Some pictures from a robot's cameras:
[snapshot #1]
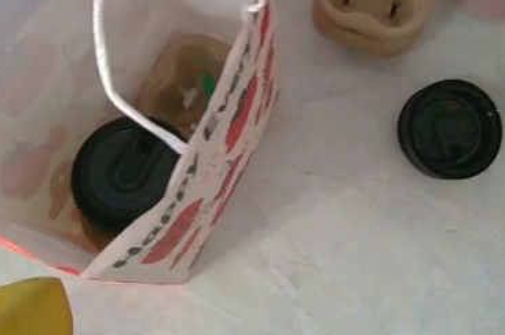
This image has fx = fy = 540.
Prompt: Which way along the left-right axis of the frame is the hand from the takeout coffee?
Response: right

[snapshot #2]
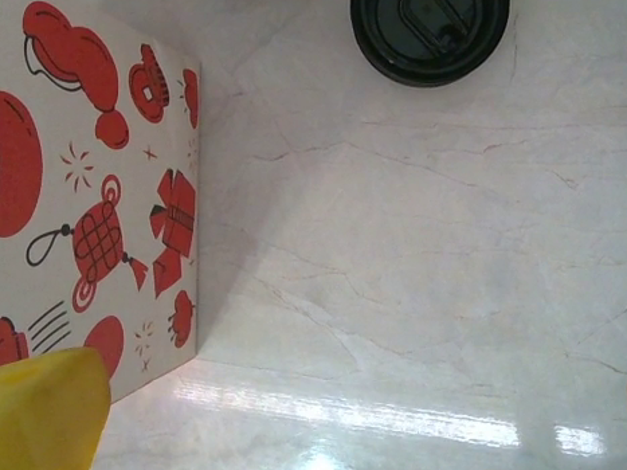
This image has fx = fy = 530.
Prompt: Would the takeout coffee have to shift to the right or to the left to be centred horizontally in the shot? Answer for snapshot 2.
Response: left

